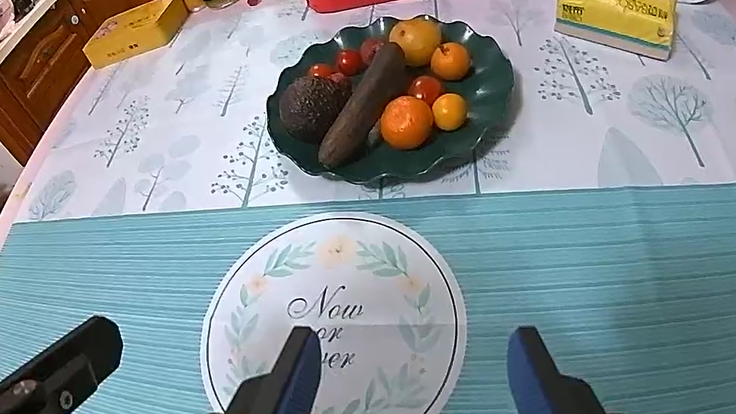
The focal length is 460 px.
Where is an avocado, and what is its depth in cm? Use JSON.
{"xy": [309, 105], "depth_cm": 37.7}
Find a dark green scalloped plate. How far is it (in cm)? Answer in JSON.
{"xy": [488, 85], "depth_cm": 41.6}
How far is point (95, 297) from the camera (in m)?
0.362
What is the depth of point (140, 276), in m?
0.368
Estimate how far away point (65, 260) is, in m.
0.394
